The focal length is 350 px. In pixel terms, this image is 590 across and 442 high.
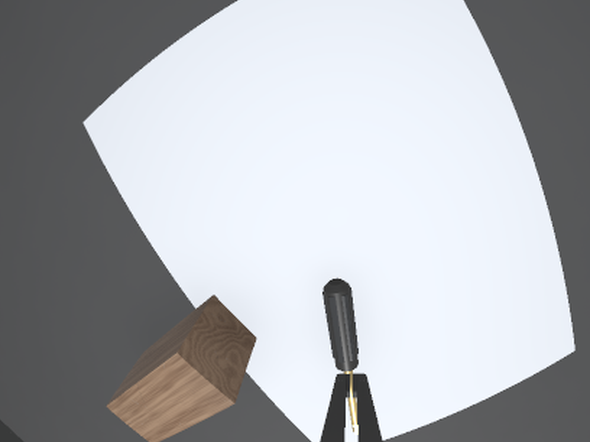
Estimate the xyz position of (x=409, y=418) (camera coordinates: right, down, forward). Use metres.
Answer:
(0.077, 0.138, 0.205)

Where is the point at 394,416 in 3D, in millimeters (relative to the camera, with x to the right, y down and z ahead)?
(65, 135, 206)

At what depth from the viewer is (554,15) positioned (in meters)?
0.123

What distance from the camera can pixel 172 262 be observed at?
189 millimetres

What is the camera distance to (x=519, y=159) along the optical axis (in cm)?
14.9

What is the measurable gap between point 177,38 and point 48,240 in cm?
15.7

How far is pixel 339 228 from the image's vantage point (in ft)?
0.563

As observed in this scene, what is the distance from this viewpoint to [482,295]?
0.566ft

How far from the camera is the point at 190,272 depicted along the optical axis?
0.190 meters

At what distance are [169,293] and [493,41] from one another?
0.224 m

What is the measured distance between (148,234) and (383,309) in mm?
138

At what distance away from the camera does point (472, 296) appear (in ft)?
0.569

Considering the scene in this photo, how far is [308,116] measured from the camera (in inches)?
6.21
